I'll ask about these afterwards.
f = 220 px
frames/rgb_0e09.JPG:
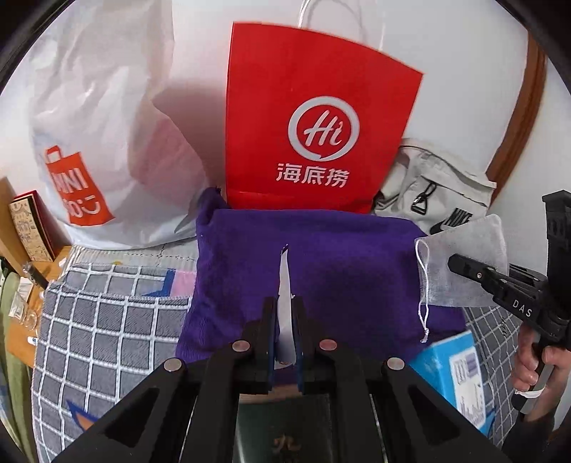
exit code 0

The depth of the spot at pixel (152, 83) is 4.8 inches.
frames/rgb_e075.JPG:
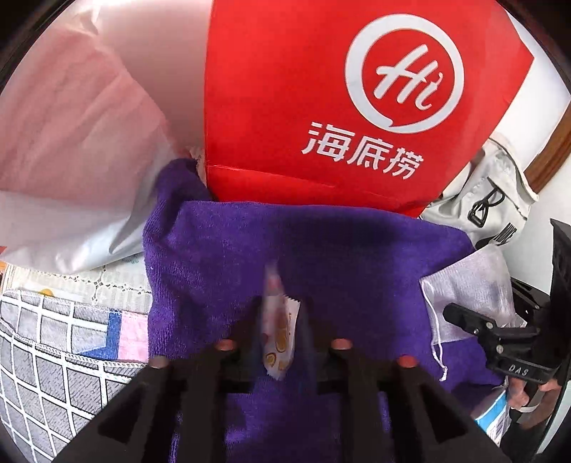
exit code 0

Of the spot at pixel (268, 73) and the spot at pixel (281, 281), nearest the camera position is the spot at pixel (268, 73).
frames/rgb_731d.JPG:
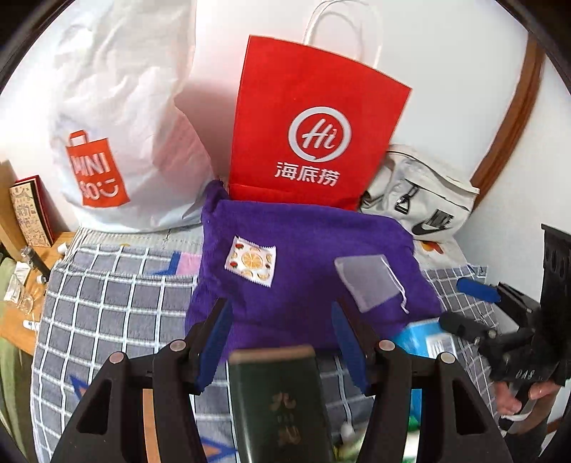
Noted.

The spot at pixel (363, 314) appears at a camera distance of 11.0 inches.
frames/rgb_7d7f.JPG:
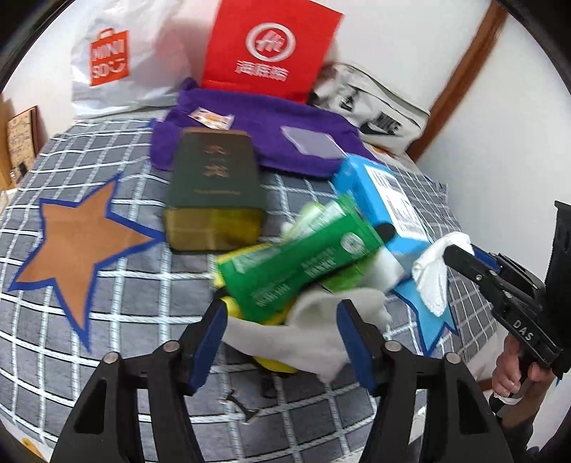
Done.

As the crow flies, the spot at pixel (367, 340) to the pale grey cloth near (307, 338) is 2.1 inches.
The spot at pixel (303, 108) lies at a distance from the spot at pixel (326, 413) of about 19.4 inches.
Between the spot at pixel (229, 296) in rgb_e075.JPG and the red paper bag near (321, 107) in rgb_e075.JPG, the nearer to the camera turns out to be the red paper bag near (321, 107) in rgb_e075.JPG.
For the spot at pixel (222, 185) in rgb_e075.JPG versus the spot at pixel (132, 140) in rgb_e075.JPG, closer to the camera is the spot at pixel (132, 140) in rgb_e075.JPG.
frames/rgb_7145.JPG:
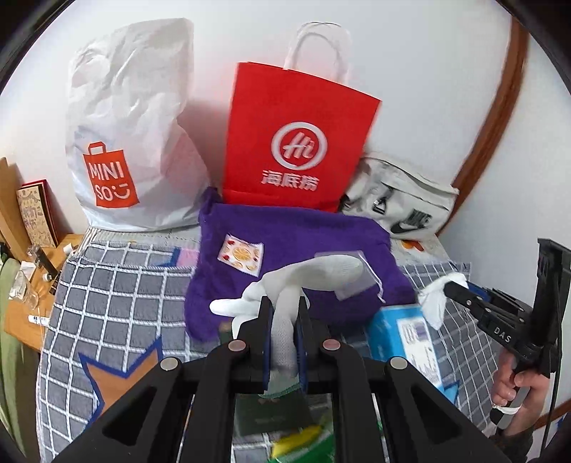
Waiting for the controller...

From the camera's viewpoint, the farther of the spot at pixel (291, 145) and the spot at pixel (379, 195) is the spot at pixel (379, 195).
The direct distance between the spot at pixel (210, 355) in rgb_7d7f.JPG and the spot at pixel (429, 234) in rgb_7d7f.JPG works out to 15.0 inches.
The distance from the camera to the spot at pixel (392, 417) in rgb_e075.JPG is 2.2 inches.
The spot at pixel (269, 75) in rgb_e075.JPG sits 3.5 inches from the camera.
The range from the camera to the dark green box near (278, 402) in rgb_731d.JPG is 5.7 inches.
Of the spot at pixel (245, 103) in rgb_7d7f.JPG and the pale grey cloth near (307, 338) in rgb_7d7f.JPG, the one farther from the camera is the spot at pixel (245, 103) in rgb_7d7f.JPG.
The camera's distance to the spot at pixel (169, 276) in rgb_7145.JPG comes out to 11.3 inches.
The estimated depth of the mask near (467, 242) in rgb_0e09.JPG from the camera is 6.1 inches.
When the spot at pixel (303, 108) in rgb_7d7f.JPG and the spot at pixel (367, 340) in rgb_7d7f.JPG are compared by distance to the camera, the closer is the spot at pixel (367, 340) in rgb_7d7f.JPG.
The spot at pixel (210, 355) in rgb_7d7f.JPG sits 3.2 inches from the camera.
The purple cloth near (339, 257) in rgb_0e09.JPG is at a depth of 11.8 inches.
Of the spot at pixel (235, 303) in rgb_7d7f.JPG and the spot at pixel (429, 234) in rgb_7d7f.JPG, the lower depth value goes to the spot at pixel (235, 303) in rgb_7d7f.JPG.
